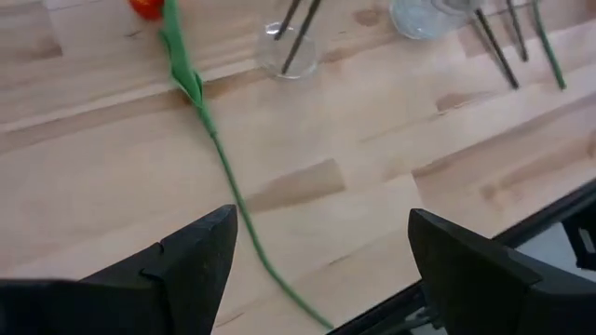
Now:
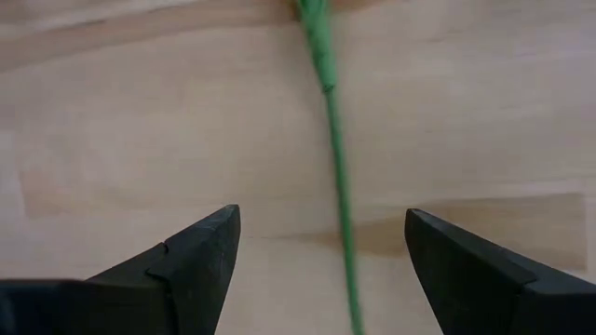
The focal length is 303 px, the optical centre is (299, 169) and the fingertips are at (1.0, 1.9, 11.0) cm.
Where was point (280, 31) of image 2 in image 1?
[179, 111]
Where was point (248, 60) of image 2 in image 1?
[162, 129]
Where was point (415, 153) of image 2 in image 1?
[263, 156]
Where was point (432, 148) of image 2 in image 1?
[270, 152]
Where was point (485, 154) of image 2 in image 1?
[292, 150]
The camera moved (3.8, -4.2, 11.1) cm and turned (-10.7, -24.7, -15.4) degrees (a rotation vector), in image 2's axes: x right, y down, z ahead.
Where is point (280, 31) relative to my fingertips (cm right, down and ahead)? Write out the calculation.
Same point in image 1: (179, 111)
Lens distortion: small
Corrected for the turn = (179, 111) rotated by (10.7, 24.7, 15.4) degrees = (338, 42)
Parallax in x = 338 − 280 = 58 px
Pixels from centre = 338 − 299 = 39 px
Depth = (focal length × move right − pixels from centre × move ahead) ÷ parallax = (303 × 3.8 − 39 × 11.1) ÷ 58 = (1151.4 − 432.9) ÷ 58 = 718.5 ÷ 58 = 12.4 cm
Right of the camera = (x − centre x) × depth ÷ focal length = (280 − 299) × 12.4 ÷ 303 = -0.8 cm
Down from the camera = (y − centre y) × depth ÷ focal length = (31 − 169) × 12.4 ÷ 303 = -5.6 cm
From the fingertips = (right, down, depth) − fingertips = (-0.8, -5.6, 12.4) − (1.0, 1.9, 11.0) = (-1.8, -7.5, 1.4) cm
Would the fingertips close on that exact spot? no
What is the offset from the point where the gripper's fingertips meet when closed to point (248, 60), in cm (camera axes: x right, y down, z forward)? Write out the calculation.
Same point in image 1: (162, 129)
Lens distortion: small
Corrected for the turn = (162, 129) rotated by (10.7, 24.7, 15.4) degrees = (319, 58)
Parallax in x = 319 − 248 = 71 px
Pixels from centre = 319 − 299 = 20 px
Depth = (focal length × move right − pixels from centre × move ahead) ÷ parallax = (303 × 3.8 − 20 × 11.1) ÷ 71 = (1151.4 − 222) ÷ 71 = 929.4 ÷ 71 = 13.1 cm
Right of the camera = (x − centre x) × depth ÷ focal length = (248 − 299) × 13.1 ÷ 303 = -2.2 cm
Down from the camera = (y − centre y) × depth ÷ focal length = (60 − 169) × 13.1 ÷ 303 = -4.7 cm
From the fingertips = (right, down, depth) − fingertips = (-2.2, -4.7, 13.1) − (1.0, 1.9, 11.0) = (-3.2, -6.6, 2.1) cm
Would the fingertips close on that exact spot? no
